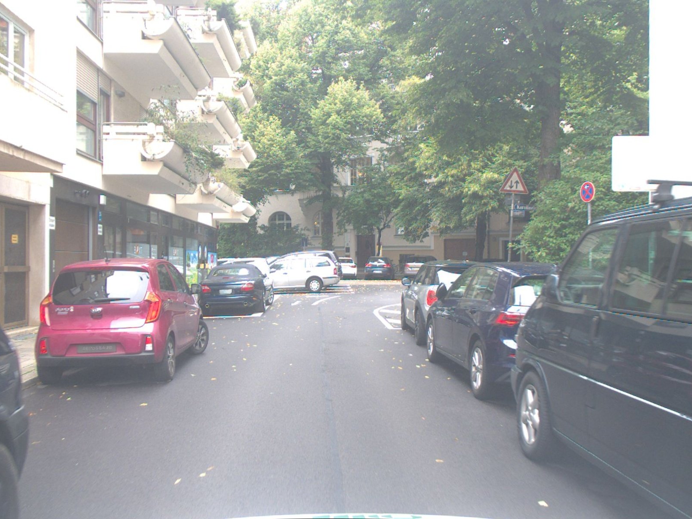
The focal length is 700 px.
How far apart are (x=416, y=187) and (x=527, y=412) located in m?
37.2

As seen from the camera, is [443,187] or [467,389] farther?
[443,187]

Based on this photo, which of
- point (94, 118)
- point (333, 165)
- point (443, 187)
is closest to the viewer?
point (94, 118)

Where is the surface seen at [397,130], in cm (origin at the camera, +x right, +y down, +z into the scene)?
(326, -778, 4434)

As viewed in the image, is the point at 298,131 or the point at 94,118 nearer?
the point at 94,118

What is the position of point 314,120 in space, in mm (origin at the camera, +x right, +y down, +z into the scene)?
(-1929, -8083, 42685)

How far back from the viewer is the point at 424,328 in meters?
12.0

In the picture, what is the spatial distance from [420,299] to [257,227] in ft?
162

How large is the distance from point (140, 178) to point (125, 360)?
32.5 ft

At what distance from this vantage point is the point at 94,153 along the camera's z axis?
16428 millimetres

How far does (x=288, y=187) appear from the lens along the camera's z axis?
161 ft

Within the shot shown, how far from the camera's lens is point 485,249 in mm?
51409

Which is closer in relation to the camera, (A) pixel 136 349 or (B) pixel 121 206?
(A) pixel 136 349

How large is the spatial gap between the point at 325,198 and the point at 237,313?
3121 cm

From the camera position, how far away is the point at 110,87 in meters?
17.5

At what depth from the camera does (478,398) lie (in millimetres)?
7683

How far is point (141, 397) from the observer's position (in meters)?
7.80

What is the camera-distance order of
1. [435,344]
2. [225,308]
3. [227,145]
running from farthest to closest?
[227,145] > [225,308] > [435,344]

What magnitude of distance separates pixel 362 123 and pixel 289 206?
1822 centimetres

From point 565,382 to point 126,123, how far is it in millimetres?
16401

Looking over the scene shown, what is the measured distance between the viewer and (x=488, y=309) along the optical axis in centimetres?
773

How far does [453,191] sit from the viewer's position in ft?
129

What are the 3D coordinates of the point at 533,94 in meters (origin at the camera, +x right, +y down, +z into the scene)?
(5.40, -4.53, 20.23)
